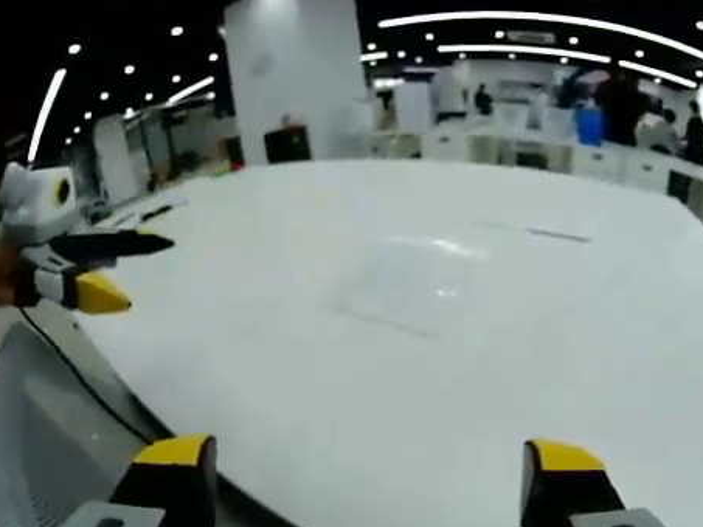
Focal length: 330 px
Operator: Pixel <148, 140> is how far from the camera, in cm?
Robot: about 390.7 centimetres
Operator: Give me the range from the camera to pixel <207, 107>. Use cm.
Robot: about 413.4 centimetres
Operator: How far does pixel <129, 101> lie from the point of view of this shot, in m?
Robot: about 3.504 metres
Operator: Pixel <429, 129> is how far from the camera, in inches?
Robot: about 92.1 inches
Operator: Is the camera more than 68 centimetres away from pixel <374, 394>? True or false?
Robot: false
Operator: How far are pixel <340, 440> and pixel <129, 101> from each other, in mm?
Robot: about 5204 millimetres
